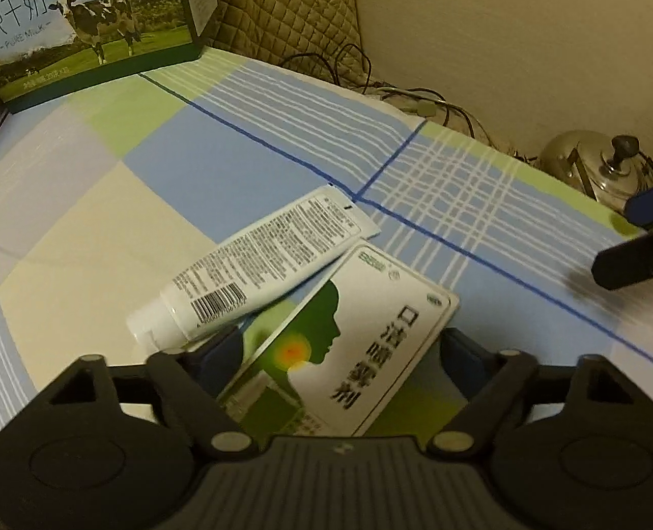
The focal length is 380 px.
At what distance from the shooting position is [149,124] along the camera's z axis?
0.859 ft

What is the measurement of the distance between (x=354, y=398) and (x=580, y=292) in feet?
0.45

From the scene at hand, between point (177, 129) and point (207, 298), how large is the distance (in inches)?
6.19

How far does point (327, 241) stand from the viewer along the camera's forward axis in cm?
19.2

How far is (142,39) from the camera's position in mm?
276

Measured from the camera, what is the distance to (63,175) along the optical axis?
0.24 metres

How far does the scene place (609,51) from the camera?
418 mm

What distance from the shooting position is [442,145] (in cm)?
23.2

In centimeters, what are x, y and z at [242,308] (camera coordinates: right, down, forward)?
(-3.8, 2.0, 17.0)

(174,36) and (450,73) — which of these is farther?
(450,73)

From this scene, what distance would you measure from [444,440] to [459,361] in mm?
60

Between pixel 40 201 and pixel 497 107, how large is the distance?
0.75 metres

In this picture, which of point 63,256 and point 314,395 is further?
point 63,256

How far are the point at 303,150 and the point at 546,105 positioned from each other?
0.59 meters

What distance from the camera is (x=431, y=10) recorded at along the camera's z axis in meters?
0.57

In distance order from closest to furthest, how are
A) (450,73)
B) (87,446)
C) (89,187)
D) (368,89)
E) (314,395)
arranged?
(87,446) → (314,395) → (89,187) → (450,73) → (368,89)

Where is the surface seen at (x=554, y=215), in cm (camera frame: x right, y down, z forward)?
(13.7, -2.8, 19.8)

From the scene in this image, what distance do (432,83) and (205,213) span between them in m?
0.66

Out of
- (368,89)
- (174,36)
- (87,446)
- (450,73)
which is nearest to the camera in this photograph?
(87,446)

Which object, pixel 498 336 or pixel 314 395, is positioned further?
pixel 498 336

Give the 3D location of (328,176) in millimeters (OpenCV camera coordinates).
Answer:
(1, -53, 222)

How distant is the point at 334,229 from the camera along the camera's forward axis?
0.646 feet

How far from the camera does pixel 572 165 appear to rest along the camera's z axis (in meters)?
0.41
